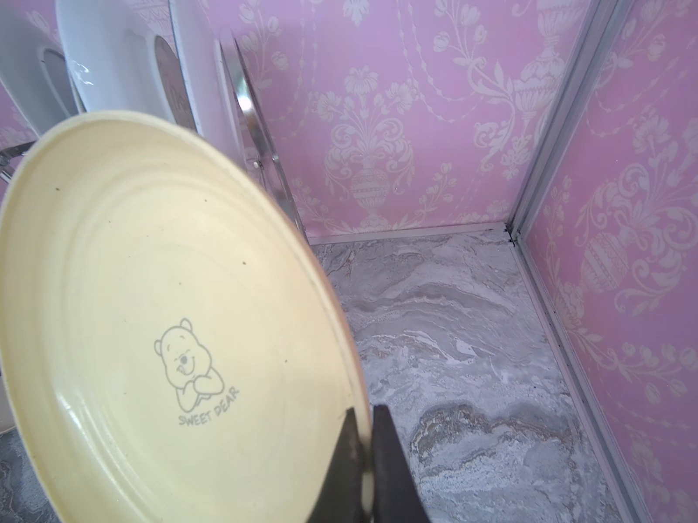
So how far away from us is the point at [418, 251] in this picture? Its depth is about 62.6 cm.
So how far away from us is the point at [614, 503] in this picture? Its depth is about 35.1 cm.
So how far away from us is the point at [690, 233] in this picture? Its depth is about 29.6 cm.
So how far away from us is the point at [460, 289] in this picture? Its depth is about 55.8 cm.
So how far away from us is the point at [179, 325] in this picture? Its depth is about 13.3 cm.
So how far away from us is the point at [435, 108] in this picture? Its depth is about 47.7 cm.
